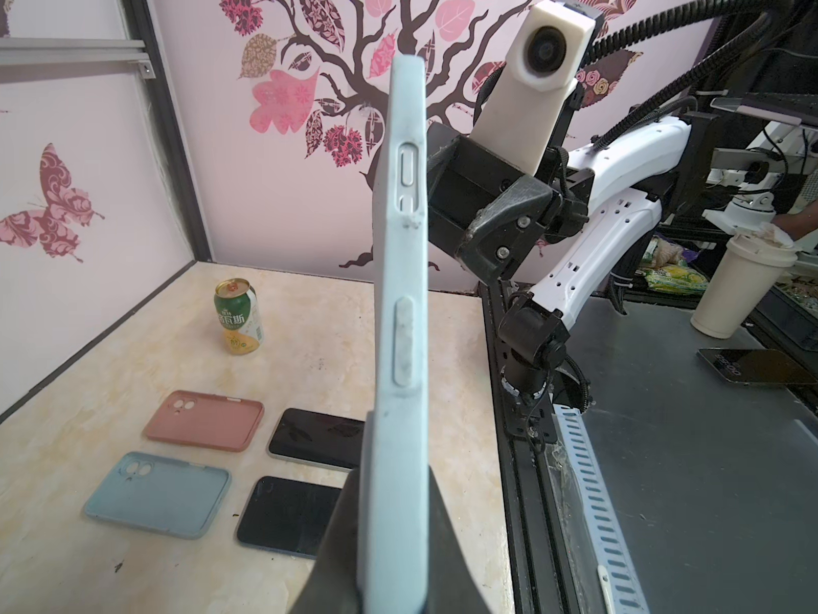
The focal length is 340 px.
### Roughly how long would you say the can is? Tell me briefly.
Approximately 12.4 centimetres.

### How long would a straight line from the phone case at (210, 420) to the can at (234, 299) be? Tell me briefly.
Somewhere around 17.4 centimetres.

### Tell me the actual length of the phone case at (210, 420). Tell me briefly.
Best guess, 15.4 centimetres.

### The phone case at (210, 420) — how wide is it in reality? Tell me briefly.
7.6 centimetres wide.

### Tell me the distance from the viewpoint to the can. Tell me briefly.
Roughly 55.6 centimetres from the viewpoint.

